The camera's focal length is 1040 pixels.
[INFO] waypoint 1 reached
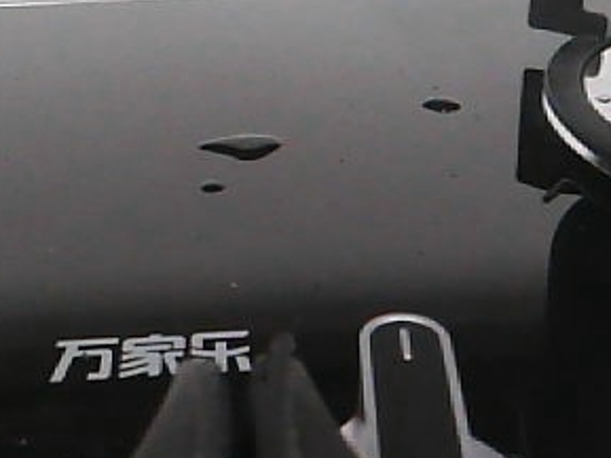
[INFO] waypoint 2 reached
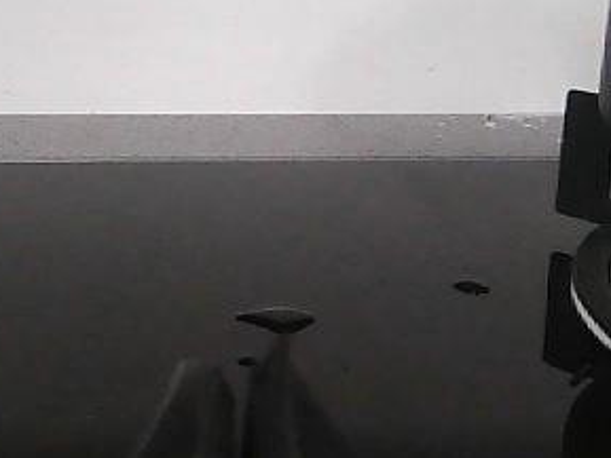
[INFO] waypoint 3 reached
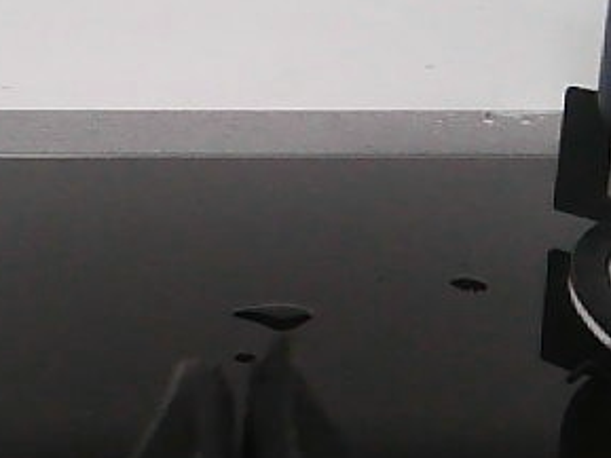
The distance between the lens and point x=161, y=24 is 22.3 inches.
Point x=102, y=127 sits 21.9 inches from the camera.
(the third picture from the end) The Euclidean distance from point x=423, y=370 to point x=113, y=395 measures 3.4 inches.
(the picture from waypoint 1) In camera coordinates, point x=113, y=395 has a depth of 9.4 inches.
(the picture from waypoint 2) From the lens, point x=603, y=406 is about 12.5 inches away.
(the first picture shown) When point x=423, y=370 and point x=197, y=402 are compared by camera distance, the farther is point x=423, y=370.
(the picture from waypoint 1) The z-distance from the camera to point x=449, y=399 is 6.9 inches.
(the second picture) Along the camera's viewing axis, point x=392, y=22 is 22.6 inches out.
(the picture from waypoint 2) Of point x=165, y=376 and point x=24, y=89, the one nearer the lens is point x=165, y=376.
